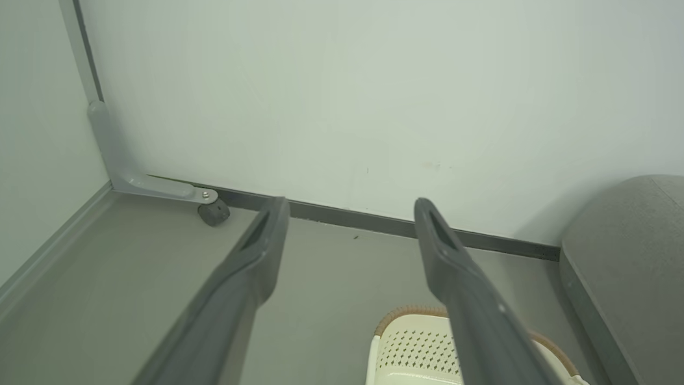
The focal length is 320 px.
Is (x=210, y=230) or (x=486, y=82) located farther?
(x=210, y=230)

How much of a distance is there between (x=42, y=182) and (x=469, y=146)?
0.747m

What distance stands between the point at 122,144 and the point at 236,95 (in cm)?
25.9

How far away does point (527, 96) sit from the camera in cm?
54.5

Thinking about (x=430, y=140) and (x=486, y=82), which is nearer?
(x=486, y=82)

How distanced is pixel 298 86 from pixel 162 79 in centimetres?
25.6

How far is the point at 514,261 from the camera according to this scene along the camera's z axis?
76.7 cm

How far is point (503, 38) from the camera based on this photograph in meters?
0.492

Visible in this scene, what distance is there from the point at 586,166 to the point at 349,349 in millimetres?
590

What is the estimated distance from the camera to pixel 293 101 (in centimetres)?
59.0

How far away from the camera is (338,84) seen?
563 millimetres

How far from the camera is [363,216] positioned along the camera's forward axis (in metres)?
0.748

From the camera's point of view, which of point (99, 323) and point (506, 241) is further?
point (506, 241)

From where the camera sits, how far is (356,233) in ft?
2.485

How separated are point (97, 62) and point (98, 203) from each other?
0.271m

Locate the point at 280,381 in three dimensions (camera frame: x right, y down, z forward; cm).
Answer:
(-9.6, 30.1, 49.2)

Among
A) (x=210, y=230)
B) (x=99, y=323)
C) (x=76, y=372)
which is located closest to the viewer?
(x=76, y=372)

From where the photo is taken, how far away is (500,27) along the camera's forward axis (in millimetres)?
483

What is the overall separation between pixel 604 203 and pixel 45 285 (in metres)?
1.055

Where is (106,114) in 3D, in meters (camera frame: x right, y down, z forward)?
(-0.436, -0.146, 0.581)

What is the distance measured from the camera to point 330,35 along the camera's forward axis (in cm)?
51.5

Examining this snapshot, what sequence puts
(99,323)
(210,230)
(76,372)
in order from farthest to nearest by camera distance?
(210,230) > (99,323) > (76,372)

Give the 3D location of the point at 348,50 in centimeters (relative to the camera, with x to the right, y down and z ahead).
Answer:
(1.2, -23.7, 52.6)
